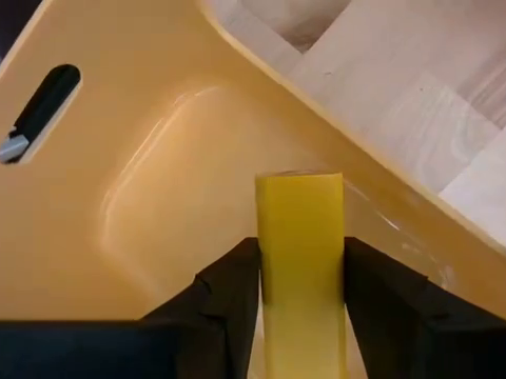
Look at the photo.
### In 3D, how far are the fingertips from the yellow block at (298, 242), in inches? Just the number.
0.7

